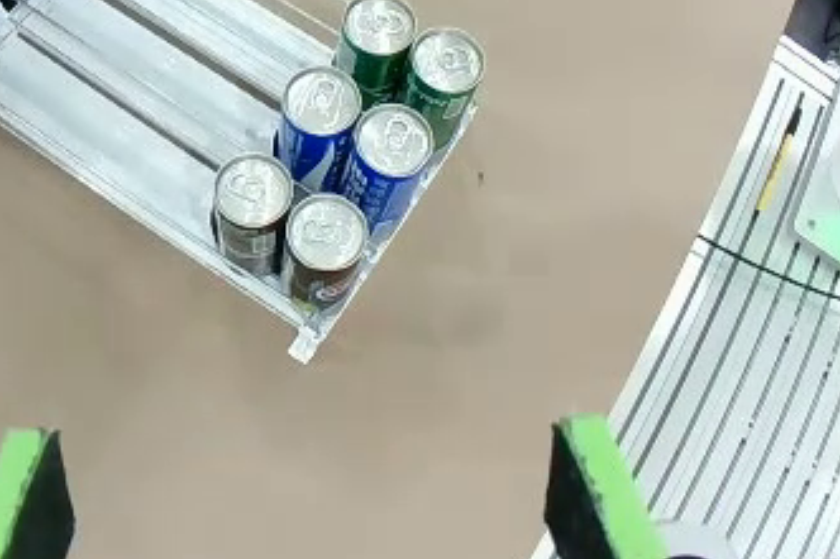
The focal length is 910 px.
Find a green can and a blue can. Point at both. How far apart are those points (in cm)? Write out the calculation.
Green can: pixel (449, 61), depth: about 60.9 cm
Blue can: pixel (393, 142), depth: about 58.2 cm
Offset across the image: about 6.8 cm
Depth offset = 60.9 - 58.2 = 2.7 cm
Straight-line distance = sqrt(offset across the image^2 + depth offset^2) = sqrt(6.8^2 + 2.7^2) = 7.3 cm
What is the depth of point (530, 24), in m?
0.798
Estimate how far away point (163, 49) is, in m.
0.752
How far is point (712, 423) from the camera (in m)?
0.796
